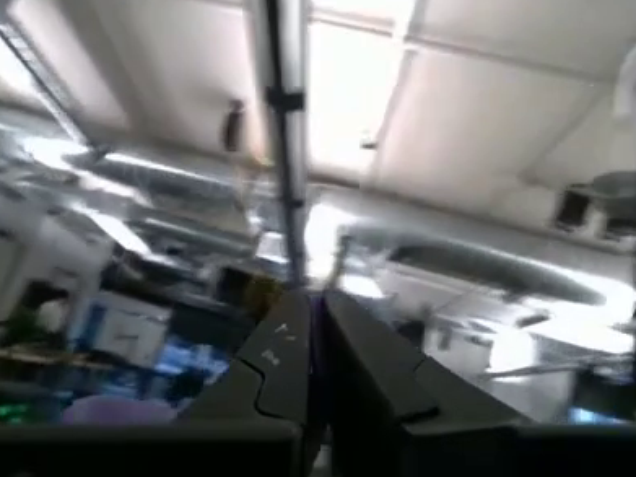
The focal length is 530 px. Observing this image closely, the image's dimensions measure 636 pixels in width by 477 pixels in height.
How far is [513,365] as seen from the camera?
529.3cm

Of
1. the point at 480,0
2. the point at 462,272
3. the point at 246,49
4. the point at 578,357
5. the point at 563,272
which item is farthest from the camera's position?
the point at 578,357

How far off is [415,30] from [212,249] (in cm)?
320.9

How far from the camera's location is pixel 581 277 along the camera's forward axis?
424.2cm

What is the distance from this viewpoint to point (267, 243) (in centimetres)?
533.9

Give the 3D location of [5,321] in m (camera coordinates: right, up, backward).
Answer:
(-2.816, -0.751, -4.463)

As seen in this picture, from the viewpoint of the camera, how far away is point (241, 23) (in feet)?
9.955

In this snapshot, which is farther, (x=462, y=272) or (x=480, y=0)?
(x=462, y=272)

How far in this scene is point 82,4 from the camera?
3.205m

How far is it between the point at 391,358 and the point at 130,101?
177.80 inches

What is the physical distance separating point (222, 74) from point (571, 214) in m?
2.557

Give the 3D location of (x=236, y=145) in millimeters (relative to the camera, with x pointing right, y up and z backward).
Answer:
(-645, 726, -4068)

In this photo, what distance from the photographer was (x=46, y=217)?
498.4 cm

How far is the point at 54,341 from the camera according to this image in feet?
15.274

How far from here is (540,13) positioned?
2554 mm

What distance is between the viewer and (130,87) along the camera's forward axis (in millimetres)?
3959

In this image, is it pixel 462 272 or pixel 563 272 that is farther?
pixel 462 272

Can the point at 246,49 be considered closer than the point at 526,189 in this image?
Yes

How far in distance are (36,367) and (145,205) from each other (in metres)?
1.850

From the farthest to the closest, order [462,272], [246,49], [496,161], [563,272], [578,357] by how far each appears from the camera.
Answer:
[578,357]
[462,272]
[563,272]
[496,161]
[246,49]

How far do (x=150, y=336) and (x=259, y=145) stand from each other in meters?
2.130

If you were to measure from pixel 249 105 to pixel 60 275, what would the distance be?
8.664ft

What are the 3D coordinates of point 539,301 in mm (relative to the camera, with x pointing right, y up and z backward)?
(1856, -535, -4705)
